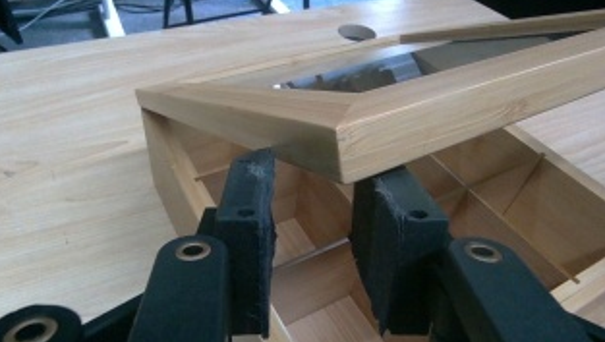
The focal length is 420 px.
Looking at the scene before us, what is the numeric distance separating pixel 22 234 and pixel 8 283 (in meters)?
0.038

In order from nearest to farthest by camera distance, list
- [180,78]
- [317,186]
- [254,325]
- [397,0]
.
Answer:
[254,325], [317,186], [180,78], [397,0]

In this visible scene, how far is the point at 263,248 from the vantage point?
7.7 centimetres

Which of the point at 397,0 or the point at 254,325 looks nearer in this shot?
the point at 254,325

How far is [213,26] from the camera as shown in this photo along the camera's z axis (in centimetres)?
52.4

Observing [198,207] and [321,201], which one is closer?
[198,207]

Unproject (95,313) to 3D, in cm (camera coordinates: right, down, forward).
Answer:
(-12.3, 8.5, 24.0)

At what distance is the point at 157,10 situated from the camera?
1851mm

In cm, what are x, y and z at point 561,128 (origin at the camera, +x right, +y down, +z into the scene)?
(26.1, -4.3, 44.1)

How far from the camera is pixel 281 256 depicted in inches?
11.03

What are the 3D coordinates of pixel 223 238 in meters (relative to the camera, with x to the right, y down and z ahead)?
(-0.015, 0.012, 0.076)

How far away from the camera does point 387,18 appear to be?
1.948ft

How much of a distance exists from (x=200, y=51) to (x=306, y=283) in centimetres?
34.4

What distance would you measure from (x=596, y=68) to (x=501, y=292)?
4.62 inches

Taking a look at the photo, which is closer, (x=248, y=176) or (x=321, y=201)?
(x=248, y=176)

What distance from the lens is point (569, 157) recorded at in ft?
1.334

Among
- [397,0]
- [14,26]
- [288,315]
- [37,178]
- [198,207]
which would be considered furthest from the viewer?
[14,26]

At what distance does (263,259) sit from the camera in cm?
7.7

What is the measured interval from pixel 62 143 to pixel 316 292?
252 millimetres

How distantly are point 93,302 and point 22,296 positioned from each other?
0.044 metres

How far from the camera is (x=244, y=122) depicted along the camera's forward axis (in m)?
0.133

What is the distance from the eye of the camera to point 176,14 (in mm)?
1843

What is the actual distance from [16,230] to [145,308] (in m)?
0.280
